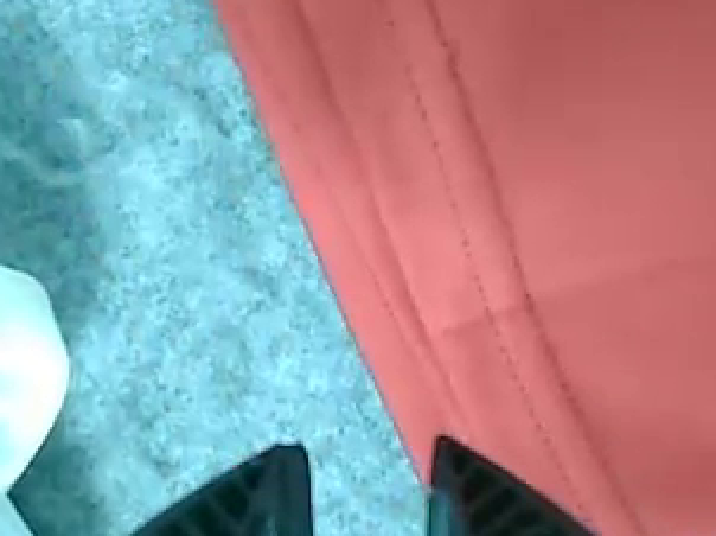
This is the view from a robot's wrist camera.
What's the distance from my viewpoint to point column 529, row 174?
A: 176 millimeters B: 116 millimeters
A

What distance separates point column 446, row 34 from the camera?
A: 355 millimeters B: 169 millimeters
B

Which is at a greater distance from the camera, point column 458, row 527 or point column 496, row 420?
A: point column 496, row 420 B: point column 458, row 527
A

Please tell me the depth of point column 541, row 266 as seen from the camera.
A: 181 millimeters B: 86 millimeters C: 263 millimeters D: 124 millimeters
A

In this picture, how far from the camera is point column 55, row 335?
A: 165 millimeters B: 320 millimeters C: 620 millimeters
A

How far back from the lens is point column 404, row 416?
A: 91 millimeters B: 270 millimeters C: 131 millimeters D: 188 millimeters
D

